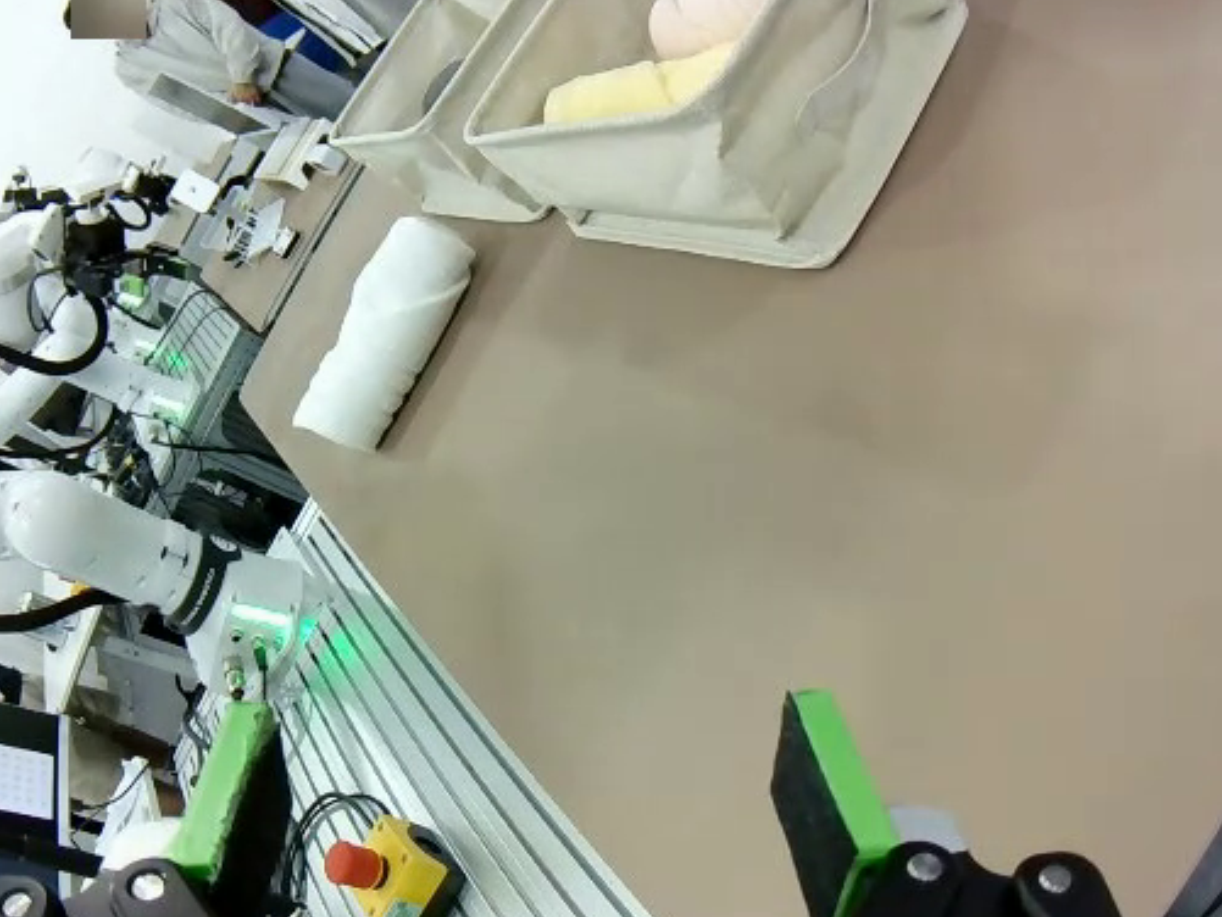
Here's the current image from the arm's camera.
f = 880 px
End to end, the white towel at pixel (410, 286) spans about 8.2 inches.
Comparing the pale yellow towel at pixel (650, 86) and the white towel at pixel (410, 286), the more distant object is the white towel.
